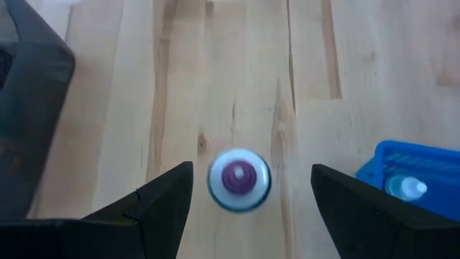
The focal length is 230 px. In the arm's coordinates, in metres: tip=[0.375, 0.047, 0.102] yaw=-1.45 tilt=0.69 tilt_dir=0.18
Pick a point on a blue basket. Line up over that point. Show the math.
Blue basket: pixel (428, 162)
Where the gripper would land: (253, 172)
Error right in the image ≈ 0.122 m
Error up in the image ≈ 0.014 m
Image right, in the arm's axes = (cos(yaw), sin(yaw)) = (cos(-1.45), sin(-1.45)) = (0.121, -0.993)
Image up, in the arm's axes = (-sin(yaw), cos(yaw)) = (0.993, 0.121)
Move = error right × image right + error up × image up = 0.122 × (0.121, -0.993) + 0.014 × (0.993, 0.121) = (0.029, -0.119) m
Goal = tip + move = (0.375, 0.047) + (0.029, -0.119) = (0.404, -0.072) m
Length of the move = √(0.029² + (-0.119)²) = 0.122 m
Lined up already (within 0.02 m)? 0.122 ≥ 0.02, so no
